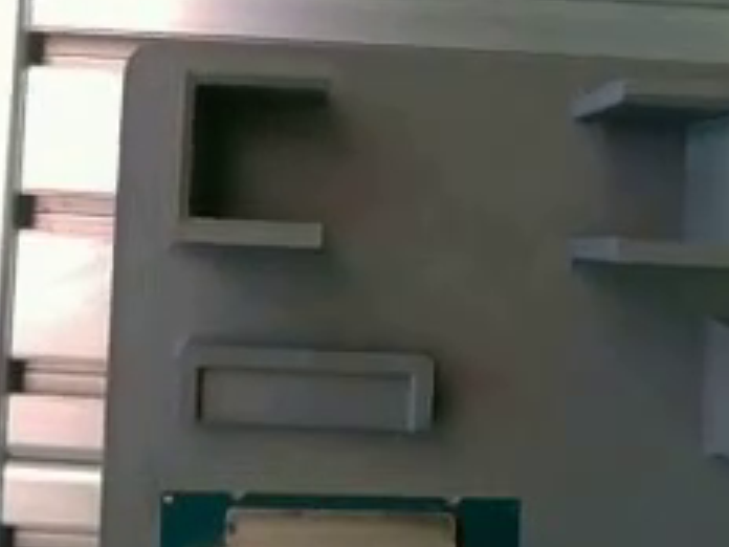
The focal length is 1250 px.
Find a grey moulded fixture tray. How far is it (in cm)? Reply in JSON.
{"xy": [686, 143], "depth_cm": 29.4}
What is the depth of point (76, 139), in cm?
30.4
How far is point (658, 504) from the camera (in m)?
0.294
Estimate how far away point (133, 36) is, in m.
0.306
